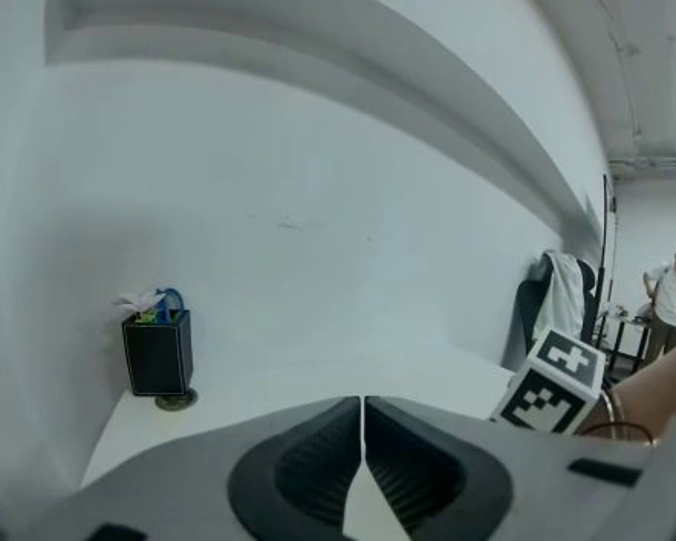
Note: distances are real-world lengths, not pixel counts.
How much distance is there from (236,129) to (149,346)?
0.384 metres

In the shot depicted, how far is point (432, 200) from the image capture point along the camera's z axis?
0.575 metres

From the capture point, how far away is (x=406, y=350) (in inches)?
22.81

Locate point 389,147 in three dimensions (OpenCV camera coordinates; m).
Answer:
(0.118, -0.293, 0.503)

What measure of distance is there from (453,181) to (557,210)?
3.562ft

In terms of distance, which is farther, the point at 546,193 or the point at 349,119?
the point at 546,193

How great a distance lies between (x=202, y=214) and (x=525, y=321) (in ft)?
3.897

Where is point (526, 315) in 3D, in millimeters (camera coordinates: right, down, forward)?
(827, 196, 817)

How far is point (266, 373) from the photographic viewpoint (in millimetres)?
414

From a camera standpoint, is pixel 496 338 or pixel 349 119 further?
pixel 496 338

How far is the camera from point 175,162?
33.6cm

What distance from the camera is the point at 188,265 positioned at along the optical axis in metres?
0.367

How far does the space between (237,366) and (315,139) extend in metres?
0.475

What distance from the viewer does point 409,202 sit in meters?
0.544

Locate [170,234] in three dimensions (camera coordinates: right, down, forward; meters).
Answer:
(-0.285, -0.062, 0.349)

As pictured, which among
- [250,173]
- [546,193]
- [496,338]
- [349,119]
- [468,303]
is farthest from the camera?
[546,193]

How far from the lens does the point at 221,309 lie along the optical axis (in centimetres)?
39.7

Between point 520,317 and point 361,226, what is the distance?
0.882m

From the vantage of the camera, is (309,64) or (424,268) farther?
(424,268)

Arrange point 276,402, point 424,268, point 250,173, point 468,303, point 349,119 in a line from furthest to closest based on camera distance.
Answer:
point 468,303 → point 424,268 → point 349,119 → point 250,173 → point 276,402

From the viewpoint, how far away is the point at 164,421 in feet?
0.789

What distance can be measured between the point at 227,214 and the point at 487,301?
856mm

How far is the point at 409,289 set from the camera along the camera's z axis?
0.574 meters
